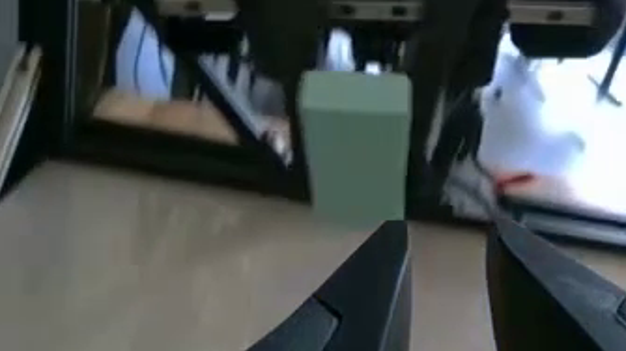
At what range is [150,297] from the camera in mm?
459

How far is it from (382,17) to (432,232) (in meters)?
0.404

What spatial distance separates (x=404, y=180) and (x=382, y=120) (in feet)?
0.074

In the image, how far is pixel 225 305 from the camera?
0.464m

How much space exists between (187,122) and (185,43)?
43.2 centimetres

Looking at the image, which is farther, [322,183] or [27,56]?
[27,56]

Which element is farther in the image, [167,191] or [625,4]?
[167,191]

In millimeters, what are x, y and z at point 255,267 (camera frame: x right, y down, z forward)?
(-44, 74, 507)

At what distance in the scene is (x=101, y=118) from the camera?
2.172 feet

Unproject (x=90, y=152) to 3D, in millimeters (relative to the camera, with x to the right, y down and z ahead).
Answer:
(-204, -23, 604)

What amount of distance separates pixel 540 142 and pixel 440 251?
274.3 cm

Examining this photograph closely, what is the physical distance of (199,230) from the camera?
54.0 cm

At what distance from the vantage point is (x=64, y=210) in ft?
1.755

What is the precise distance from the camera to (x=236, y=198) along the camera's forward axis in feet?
1.958

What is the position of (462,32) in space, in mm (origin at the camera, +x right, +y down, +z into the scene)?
(50, -48, 199)

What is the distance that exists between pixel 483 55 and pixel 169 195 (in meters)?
0.415

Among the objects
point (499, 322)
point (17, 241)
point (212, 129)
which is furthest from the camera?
point (212, 129)

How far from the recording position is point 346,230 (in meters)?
0.578

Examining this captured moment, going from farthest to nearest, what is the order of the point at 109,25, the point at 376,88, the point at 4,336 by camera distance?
the point at 109,25 → the point at 4,336 → the point at 376,88

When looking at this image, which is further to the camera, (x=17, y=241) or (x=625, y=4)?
(x=17, y=241)

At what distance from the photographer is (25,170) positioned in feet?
1.882

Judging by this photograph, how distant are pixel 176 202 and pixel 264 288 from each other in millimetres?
137

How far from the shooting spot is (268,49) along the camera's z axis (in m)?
0.220
